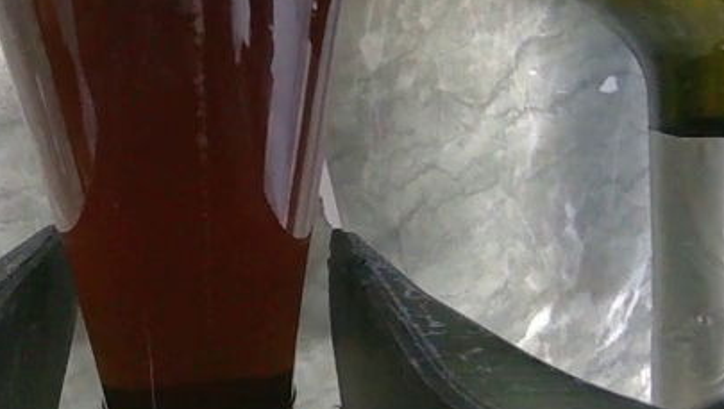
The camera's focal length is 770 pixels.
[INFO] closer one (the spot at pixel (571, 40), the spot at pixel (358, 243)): spot at pixel (358, 243)
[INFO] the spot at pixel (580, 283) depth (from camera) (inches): 7.5
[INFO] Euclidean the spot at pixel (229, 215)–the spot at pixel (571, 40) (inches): 4.0
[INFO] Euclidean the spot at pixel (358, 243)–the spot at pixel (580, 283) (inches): 3.0
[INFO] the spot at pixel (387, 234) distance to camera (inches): 6.7
